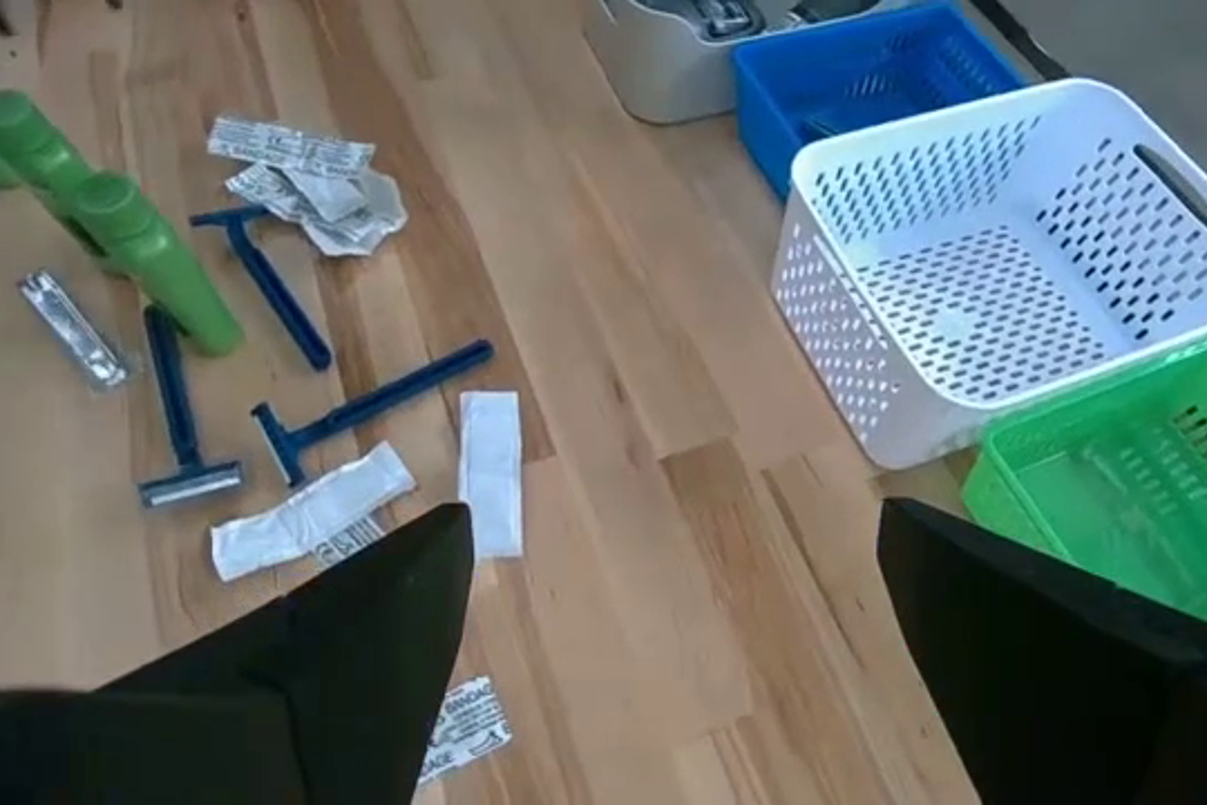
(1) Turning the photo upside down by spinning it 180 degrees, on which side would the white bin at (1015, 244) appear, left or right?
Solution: left
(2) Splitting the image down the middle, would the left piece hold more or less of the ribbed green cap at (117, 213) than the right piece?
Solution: more
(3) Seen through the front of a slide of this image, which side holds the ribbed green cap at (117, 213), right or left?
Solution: left
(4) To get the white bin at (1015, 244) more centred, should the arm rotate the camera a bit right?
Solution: yes
